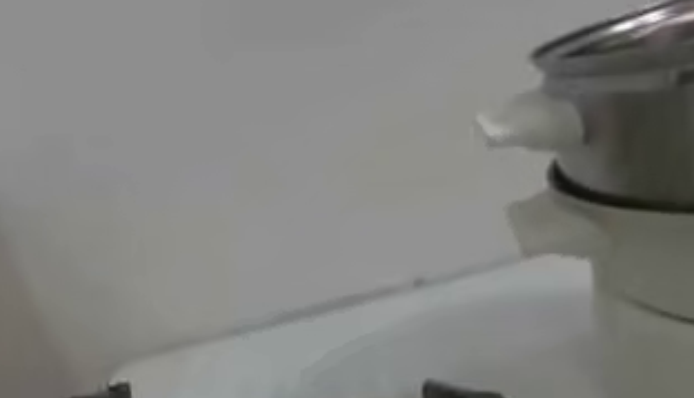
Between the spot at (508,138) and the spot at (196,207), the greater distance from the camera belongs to the spot at (196,207).
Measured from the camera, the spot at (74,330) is 29.1 inches away.
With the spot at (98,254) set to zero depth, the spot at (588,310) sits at -4.5 inches.
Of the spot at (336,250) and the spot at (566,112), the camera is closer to the spot at (566,112).
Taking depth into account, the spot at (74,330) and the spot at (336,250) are 11.4 inches apart.
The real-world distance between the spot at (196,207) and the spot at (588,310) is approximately 14.5 inches.
